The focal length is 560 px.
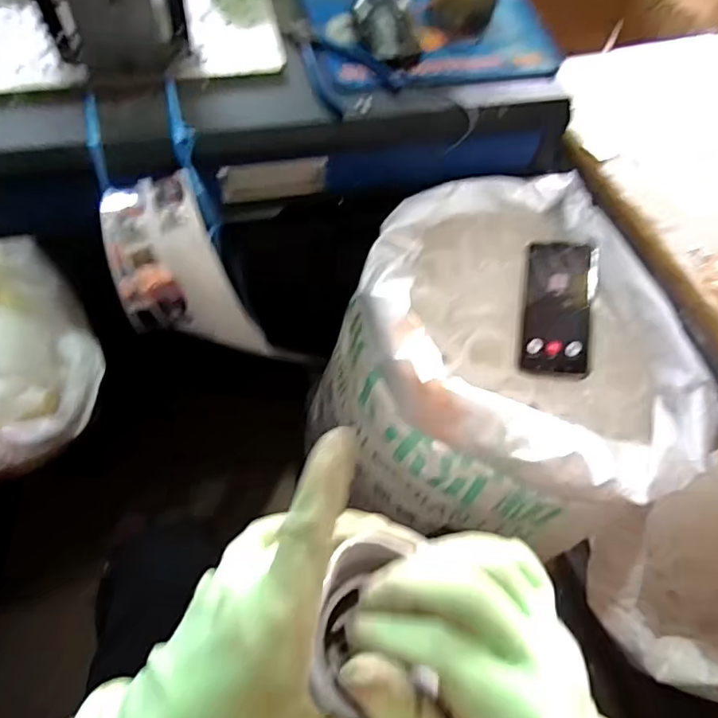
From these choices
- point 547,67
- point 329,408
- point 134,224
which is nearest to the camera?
point 134,224

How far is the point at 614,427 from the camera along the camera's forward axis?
63.9 centimetres

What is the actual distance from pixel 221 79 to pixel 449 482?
0.465 metres

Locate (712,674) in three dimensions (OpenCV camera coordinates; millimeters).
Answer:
(423, 378, 659)

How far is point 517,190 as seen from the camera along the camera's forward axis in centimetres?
64.8

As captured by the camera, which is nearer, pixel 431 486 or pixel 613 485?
pixel 613 485

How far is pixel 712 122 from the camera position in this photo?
0.760m

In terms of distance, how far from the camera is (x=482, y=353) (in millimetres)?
637

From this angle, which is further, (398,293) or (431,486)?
(431,486)

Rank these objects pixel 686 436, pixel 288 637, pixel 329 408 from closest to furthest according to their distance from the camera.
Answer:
pixel 288 637, pixel 686 436, pixel 329 408

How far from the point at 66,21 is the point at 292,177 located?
0.815ft

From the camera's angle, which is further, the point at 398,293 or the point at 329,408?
the point at 329,408

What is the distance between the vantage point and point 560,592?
0.963 m

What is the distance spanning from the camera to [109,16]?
497 millimetres

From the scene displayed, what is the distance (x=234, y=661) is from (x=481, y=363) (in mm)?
479

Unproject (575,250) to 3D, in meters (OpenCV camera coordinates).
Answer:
(0.250, -0.124, 0.649)

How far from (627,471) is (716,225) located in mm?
336

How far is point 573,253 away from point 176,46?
0.473 m

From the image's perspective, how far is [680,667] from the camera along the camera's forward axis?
67.5cm

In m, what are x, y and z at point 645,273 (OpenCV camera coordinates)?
(0.313, -0.092, 0.611)

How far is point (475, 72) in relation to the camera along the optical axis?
61.7 cm

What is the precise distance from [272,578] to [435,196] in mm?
483

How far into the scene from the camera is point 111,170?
21.96 inches
